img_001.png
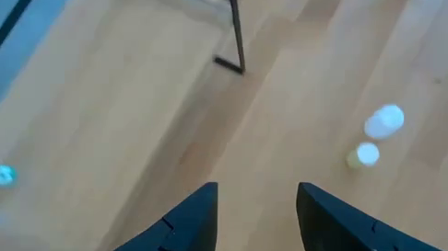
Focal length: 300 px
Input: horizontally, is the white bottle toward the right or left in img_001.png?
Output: right
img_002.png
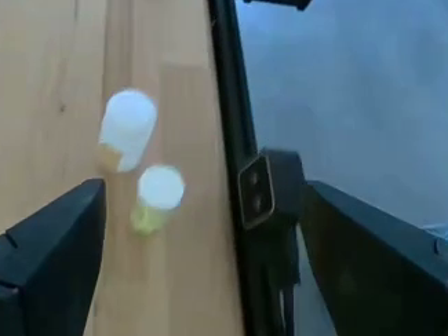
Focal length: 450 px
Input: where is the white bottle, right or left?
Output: left
